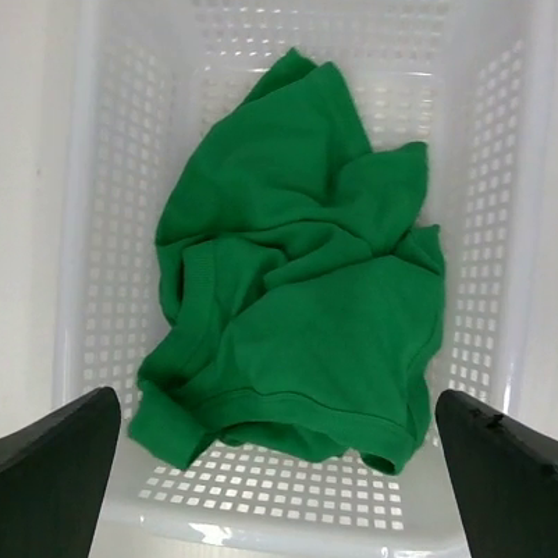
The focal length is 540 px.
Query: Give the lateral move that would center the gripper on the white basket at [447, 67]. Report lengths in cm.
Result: Right: 10.9 cm.
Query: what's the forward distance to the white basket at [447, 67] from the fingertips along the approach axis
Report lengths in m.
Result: 0.298 m.
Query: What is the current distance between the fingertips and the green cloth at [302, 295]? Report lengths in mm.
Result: 183 mm.
